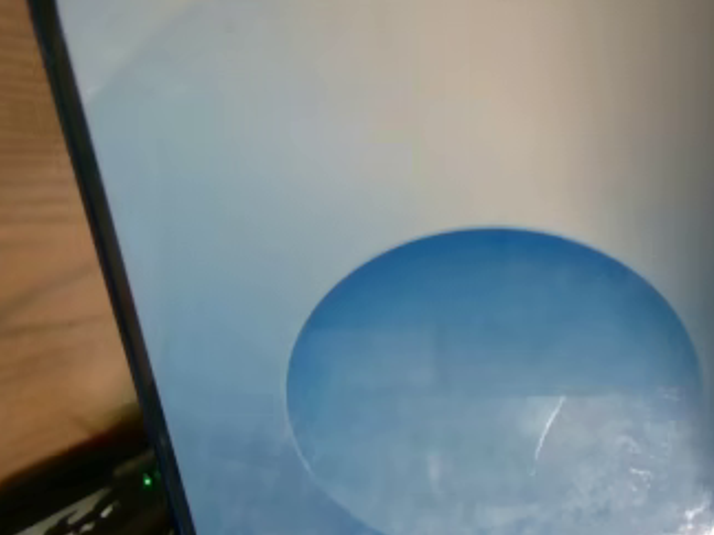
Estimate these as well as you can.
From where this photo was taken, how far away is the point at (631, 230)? 65 mm
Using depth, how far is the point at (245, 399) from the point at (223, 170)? 26 mm
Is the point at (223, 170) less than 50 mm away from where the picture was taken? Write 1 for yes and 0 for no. 0
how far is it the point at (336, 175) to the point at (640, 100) 28 mm
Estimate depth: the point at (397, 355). 76 mm
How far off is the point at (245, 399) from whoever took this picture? 81 mm
